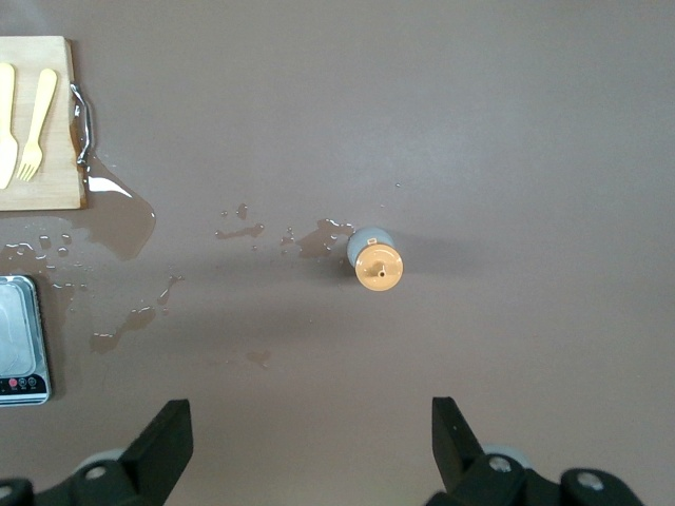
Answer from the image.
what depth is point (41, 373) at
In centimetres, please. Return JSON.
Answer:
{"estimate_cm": 62.1}
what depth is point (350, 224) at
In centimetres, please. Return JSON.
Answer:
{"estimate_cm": 61.0}
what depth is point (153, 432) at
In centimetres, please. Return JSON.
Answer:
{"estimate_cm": 12.7}
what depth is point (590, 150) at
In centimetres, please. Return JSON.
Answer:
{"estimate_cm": 59.2}
